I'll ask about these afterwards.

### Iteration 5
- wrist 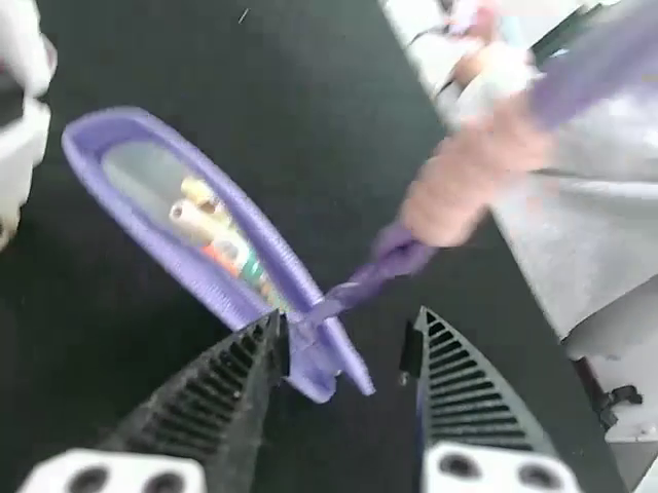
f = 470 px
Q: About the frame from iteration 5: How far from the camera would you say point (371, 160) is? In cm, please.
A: The estimated depth of point (371, 160) from the camera is 47.5 cm.

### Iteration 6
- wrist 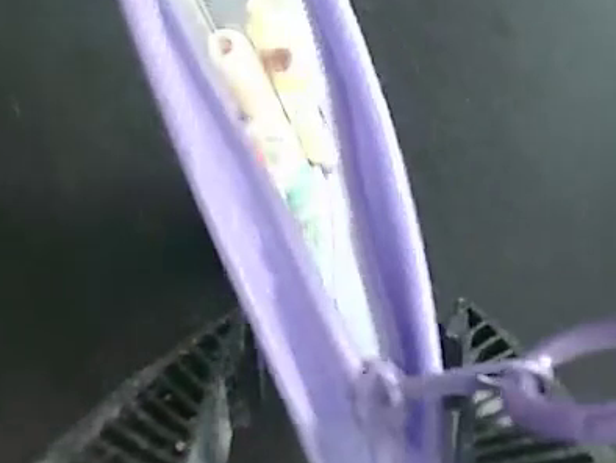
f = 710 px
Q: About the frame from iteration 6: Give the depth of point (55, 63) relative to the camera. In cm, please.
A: From the lens, point (55, 63) is about 27.0 cm away.
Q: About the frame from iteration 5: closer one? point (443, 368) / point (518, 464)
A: Of point (443, 368) and point (518, 464), the shallower in depth is point (518, 464).
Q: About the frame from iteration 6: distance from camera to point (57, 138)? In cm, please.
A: Point (57, 138) sits 26.7 cm from the camera.
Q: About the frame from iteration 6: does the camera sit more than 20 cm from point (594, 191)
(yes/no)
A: Yes.
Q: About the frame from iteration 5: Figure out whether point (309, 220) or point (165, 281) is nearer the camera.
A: Between point (165, 281) and point (309, 220), the one closer to the camera is point (165, 281).
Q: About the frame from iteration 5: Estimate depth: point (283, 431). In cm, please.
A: From the lens, point (283, 431) is about 31.7 cm away.
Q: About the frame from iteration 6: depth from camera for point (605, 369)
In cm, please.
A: The camera is separated from point (605, 369) by 44.6 cm.
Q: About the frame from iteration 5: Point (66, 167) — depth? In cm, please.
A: The distance from the camera to point (66, 167) is 30.7 cm.
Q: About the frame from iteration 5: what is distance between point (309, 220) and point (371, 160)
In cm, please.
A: The segment joining point (309, 220) and point (371, 160) has a length of 11.5 cm.
